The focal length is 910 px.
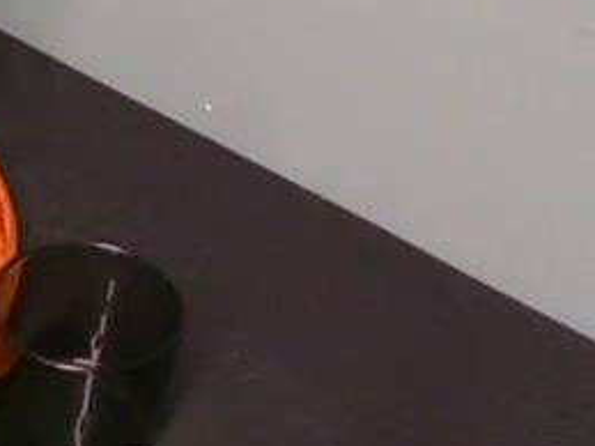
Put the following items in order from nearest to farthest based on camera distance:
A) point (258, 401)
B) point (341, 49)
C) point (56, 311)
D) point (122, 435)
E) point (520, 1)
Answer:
point (122, 435) → point (56, 311) → point (258, 401) → point (520, 1) → point (341, 49)

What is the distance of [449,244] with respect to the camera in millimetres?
502

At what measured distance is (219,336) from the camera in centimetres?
39.8

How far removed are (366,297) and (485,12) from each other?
0.152m

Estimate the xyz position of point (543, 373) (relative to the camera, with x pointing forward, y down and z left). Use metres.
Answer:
(0.437, 0.073, -0.119)

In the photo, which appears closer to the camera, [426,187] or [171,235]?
[171,235]

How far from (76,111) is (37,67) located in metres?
0.054

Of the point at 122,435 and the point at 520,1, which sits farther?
the point at 520,1

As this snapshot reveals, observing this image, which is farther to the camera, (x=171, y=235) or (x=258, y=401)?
(x=171, y=235)

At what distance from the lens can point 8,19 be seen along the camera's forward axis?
588 mm

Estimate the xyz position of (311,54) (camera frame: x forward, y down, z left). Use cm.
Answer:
(49.7, -9.3, -0.8)

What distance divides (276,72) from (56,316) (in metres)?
0.223

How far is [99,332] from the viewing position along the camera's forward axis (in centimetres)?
34.8

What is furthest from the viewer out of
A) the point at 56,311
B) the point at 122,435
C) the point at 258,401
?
the point at 258,401

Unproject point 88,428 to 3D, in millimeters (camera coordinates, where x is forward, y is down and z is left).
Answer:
(294, 67, 68)

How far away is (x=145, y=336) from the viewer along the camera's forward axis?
34.1cm

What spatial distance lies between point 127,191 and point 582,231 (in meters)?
0.236

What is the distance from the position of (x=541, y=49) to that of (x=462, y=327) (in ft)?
0.465

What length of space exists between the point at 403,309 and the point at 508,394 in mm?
67

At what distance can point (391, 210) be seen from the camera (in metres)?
0.511

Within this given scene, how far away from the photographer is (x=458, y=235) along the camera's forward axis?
49.8 centimetres

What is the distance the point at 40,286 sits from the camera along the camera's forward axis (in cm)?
32.8

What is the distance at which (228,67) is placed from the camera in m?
0.523
